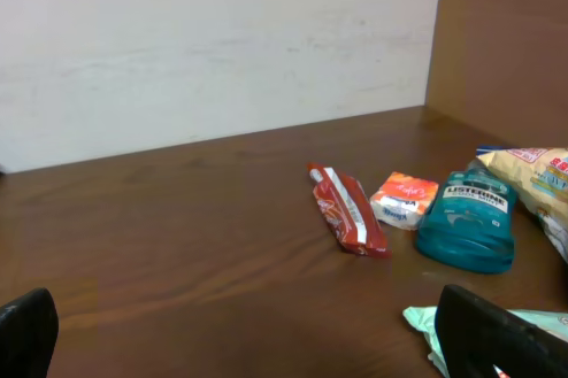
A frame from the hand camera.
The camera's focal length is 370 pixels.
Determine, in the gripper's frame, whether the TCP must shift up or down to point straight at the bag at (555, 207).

down

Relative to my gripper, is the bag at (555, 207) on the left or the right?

right

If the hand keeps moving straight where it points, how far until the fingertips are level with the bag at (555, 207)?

0.246 m

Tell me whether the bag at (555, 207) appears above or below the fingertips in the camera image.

above

